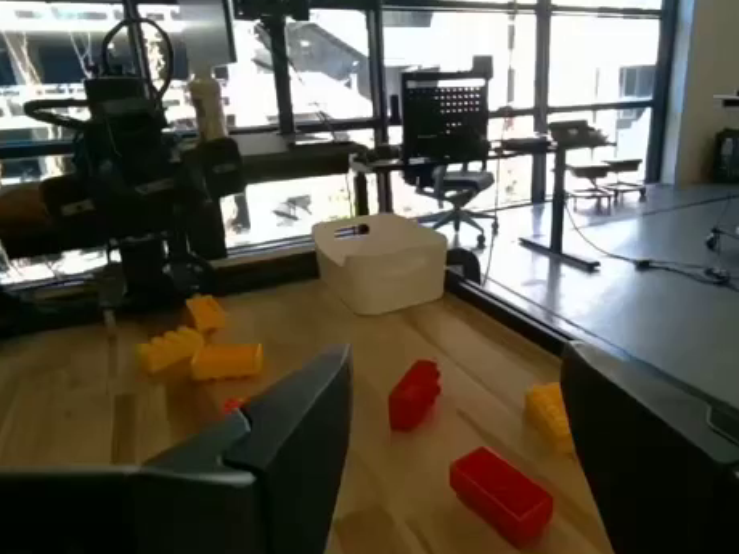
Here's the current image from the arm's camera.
<question>Out of the surface at (717, 122) and the surface at (704, 333), which is closer in?</question>
<answer>the surface at (704, 333)</answer>
<question>Camera-to-surface at (699, 65) range?</question>
<answer>4.18 m</answer>
<question>How far into the scene is the surface at (693, 224), counting from the camera?</question>
<answer>3.76 m</answer>
<question>Please compare the surface at (81, 426) and the surface at (495, 150) and say which is nearer to the camera.</question>
<answer>the surface at (81, 426)</answer>
<question>please estimate depth for the surface at (219, 384)</question>
<answer>0.52 m</answer>
